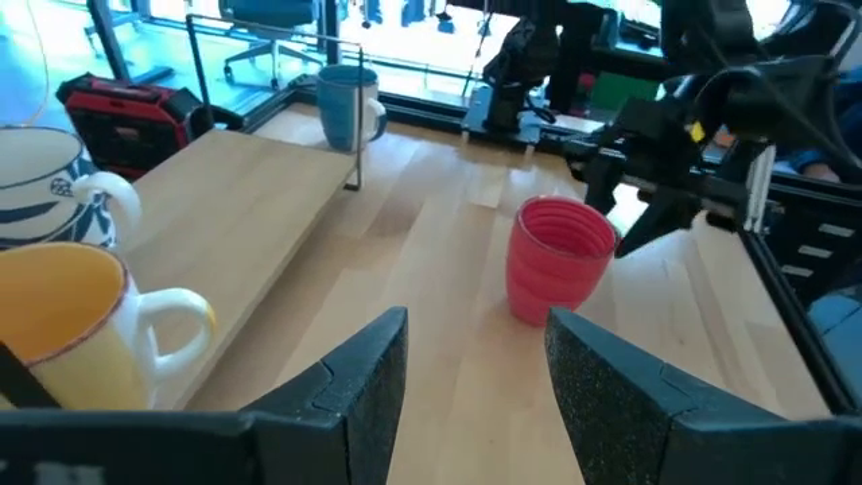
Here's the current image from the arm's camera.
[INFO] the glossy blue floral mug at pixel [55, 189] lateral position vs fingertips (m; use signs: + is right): -0.252
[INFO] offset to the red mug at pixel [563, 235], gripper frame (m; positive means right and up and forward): 0.114, -0.078, 0.306
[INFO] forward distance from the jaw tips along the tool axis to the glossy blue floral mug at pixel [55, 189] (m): 0.173
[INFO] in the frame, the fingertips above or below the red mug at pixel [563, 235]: below
